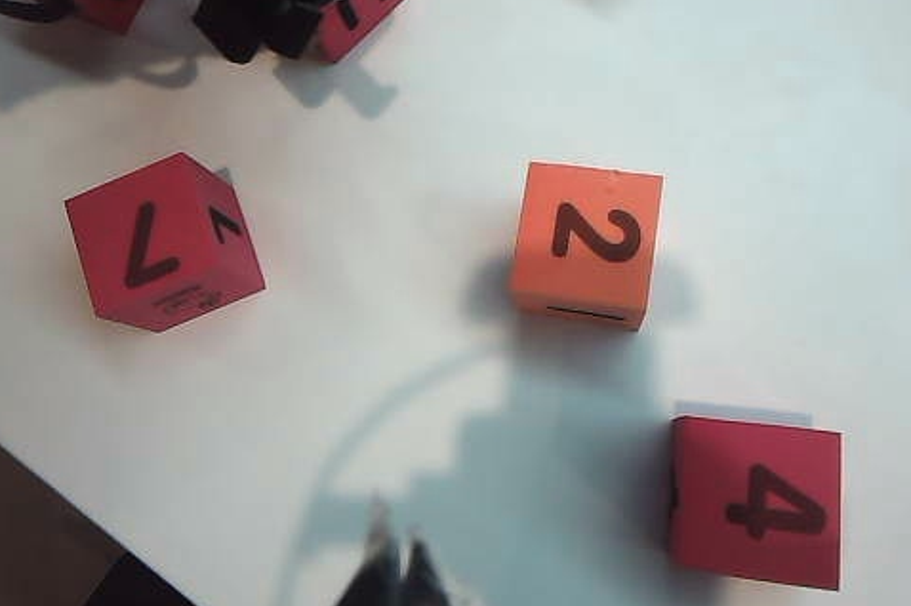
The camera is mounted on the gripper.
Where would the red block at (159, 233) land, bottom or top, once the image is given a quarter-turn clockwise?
Top.
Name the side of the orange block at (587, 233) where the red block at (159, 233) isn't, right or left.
Right.
